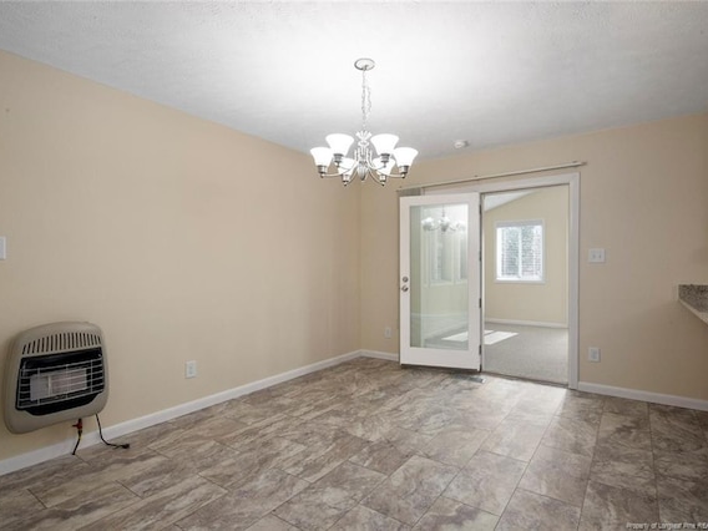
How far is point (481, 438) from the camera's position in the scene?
257cm

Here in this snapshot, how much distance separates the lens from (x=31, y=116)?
7.54 ft

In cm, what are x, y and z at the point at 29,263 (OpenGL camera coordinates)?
(-191, 1, -229)

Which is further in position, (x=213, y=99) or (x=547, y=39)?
(x=213, y=99)

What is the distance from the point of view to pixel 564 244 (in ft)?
23.4

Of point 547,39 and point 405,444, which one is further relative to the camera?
point 405,444

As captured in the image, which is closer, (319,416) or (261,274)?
(319,416)

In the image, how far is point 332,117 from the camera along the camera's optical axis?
3110 mm

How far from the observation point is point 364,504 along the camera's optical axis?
1.87 metres

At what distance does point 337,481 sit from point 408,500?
401mm

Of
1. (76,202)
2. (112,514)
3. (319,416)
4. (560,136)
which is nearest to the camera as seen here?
(112,514)

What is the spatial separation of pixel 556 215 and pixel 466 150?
4167 millimetres

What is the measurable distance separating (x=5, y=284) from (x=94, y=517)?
4.50 ft

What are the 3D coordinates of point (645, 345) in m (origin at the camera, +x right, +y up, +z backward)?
(2.52, -0.69, -3.24)

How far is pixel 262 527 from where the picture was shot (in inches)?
67.5

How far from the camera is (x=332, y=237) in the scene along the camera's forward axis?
4.47 meters

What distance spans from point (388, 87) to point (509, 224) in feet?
19.4

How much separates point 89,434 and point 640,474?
3.34m

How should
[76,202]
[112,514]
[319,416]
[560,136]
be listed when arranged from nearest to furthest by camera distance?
[112,514]
[76,202]
[319,416]
[560,136]

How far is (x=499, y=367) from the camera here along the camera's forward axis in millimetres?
4315

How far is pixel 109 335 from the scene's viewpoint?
262cm

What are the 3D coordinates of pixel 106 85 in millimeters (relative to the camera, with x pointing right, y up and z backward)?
(-1658, 1209, -2593)

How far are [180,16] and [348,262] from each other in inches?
125
